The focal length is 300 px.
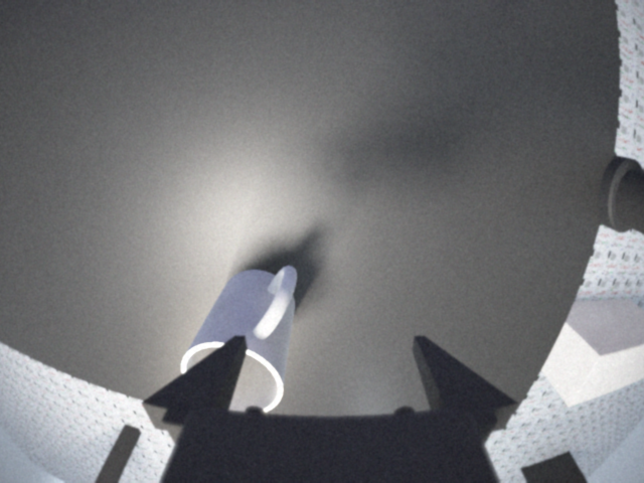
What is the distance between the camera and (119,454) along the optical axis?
49.96 inches

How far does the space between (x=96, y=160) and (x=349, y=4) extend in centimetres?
26.8

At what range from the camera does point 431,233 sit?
0.843 ft

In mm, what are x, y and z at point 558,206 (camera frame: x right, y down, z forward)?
(243, -36, 245)

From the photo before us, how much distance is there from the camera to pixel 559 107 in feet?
0.69

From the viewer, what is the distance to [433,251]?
10.33 inches

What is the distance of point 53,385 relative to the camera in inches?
56.93

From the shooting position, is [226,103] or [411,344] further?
[411,344]

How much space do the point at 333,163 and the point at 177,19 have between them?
191mm

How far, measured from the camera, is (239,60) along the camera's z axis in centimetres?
20.8

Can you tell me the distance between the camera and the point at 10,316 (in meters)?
0.31

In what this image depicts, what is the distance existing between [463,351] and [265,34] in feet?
1.21

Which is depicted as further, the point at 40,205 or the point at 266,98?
the point at 40,205

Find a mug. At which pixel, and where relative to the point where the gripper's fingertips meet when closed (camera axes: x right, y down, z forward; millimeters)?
[243,320], offset (-56, 13, 84)

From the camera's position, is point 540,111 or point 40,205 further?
point 40,205

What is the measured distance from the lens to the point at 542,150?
0.23 meters

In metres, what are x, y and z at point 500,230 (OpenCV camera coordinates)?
(0.169, -0.010, 0.255)

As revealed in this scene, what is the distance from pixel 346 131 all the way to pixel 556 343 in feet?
4.55
